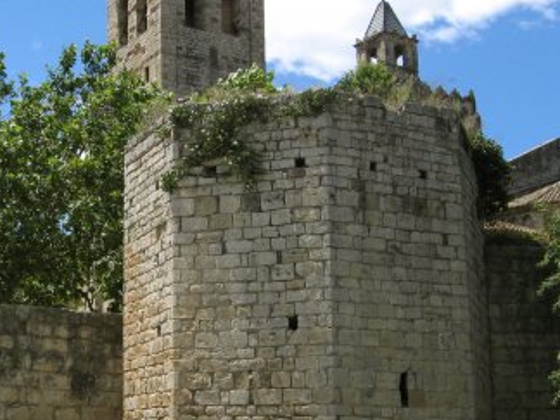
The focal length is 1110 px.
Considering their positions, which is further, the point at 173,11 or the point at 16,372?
the point at 173,11

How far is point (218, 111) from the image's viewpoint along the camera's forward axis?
46.8ft

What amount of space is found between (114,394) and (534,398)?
608 centimetres

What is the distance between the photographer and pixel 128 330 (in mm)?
15246

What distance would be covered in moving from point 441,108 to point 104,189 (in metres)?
10.5

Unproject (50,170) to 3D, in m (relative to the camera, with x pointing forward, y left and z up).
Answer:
(23.68, 4.95, 0.86)

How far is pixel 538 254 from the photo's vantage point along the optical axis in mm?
16848

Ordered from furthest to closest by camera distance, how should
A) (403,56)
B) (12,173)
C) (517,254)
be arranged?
(403,56), (12,173), (517,254)

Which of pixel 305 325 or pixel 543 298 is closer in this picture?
pixel 305 325

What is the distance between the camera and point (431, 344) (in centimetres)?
1408

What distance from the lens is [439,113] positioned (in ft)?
49.2

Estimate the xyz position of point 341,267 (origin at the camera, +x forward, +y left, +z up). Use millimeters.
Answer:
(13556, -738, -689)

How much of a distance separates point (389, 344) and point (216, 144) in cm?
331

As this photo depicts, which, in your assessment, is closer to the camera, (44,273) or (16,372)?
(16,372)

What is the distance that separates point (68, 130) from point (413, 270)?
493 inches

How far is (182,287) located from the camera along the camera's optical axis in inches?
548

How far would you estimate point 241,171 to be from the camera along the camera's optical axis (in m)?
14.0

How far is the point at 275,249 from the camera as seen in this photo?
45.0ft

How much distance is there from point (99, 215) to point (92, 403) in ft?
25.9

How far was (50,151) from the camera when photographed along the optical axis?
961 inches

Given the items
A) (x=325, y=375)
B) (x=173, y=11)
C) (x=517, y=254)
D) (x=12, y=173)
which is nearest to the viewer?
(x=325, y=375)

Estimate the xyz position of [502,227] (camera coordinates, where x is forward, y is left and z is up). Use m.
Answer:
(18.29, -3.58, -0.28)

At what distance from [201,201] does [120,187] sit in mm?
9991
